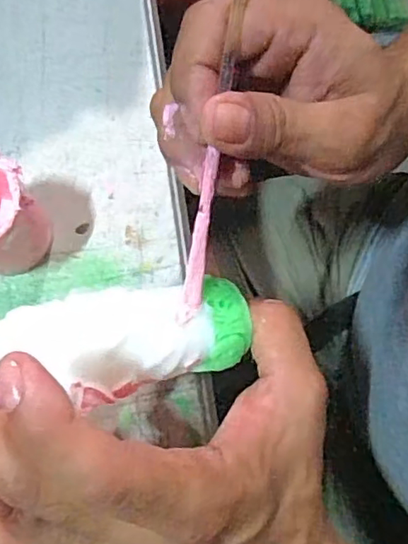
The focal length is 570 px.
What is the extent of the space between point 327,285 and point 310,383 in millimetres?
295

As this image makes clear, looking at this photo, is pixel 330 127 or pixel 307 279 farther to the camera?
pixel 307 279

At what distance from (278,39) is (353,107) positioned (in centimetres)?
3.9

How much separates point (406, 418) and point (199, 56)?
0.843 ft

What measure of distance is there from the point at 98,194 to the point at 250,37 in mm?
153

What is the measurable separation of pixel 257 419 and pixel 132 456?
0.215 ft

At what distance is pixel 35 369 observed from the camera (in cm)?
17.2

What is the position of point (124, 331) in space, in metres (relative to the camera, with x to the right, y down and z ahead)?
(-0.030, 0.022, 0.223)

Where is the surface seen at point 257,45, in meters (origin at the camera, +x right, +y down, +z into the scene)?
(0.020, -0.085, 0.202)

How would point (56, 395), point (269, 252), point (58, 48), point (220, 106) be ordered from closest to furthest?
point (56, 395) → point (220, 106) → point (58, 48) → point (269, 252)

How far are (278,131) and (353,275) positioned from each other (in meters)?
0.330

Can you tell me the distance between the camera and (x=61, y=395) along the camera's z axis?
17.2 centimetres

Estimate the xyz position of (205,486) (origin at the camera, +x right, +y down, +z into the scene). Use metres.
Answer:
(0.001, 0.069, 0.195)

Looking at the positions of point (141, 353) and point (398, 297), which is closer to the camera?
point (141, 353)

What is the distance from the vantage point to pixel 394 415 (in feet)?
1.186

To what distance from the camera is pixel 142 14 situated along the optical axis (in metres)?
0.352

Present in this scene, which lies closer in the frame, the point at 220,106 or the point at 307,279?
the point at 220,106

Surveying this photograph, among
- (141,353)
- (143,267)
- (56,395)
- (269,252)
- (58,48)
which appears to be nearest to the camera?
(56,395)

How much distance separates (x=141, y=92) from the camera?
33.8 centimetres

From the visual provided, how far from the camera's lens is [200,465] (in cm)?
19.6

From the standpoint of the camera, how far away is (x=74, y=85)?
34.1 cm

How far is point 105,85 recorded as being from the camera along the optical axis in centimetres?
33.9

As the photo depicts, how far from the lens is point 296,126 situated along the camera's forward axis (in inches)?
8.18
